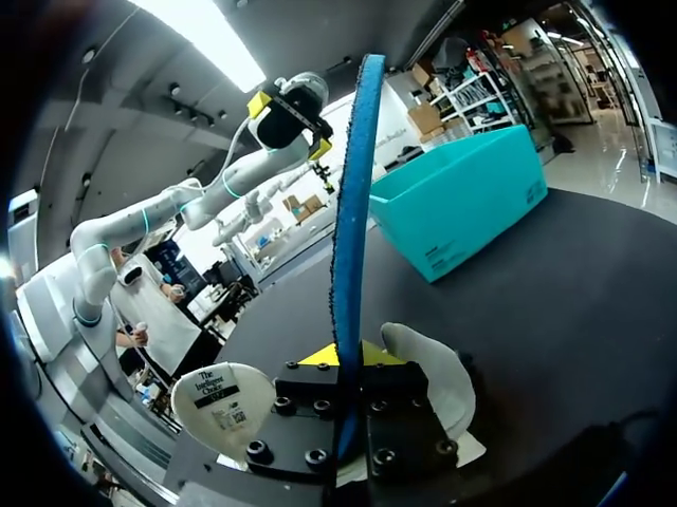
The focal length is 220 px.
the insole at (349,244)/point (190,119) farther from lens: point (190,119)
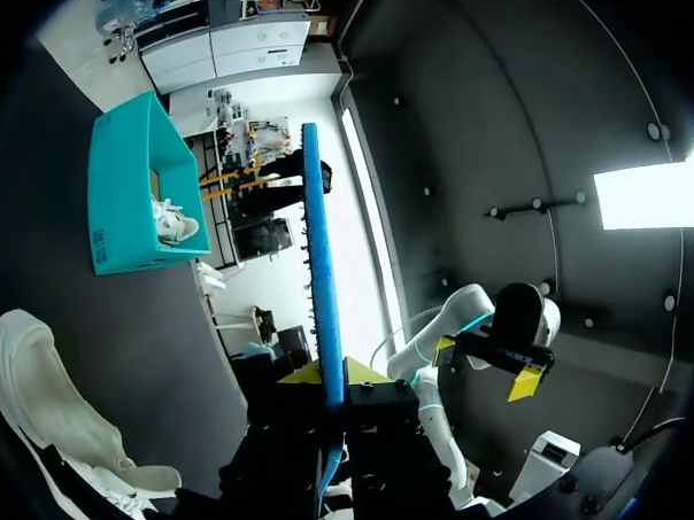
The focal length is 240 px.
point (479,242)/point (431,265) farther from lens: point (431,265)
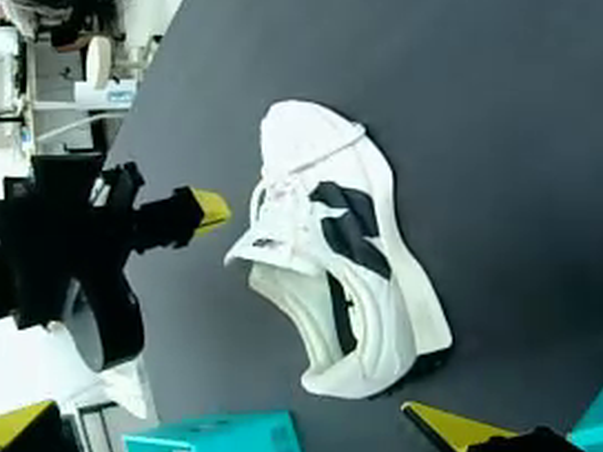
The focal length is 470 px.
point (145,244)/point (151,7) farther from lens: point (151,7)
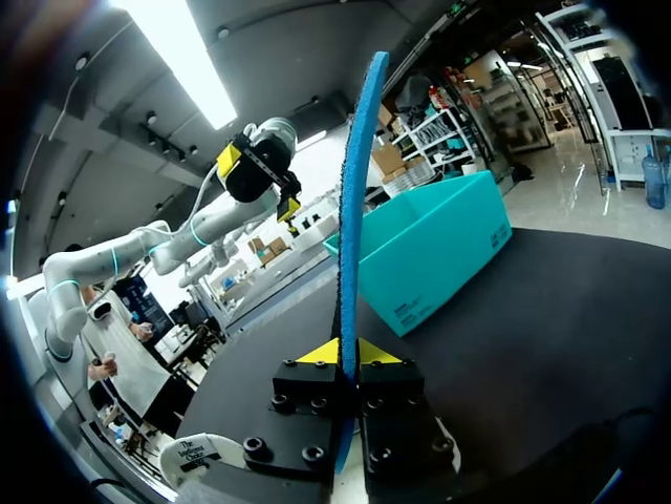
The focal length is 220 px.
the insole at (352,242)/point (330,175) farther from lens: point (330,175)
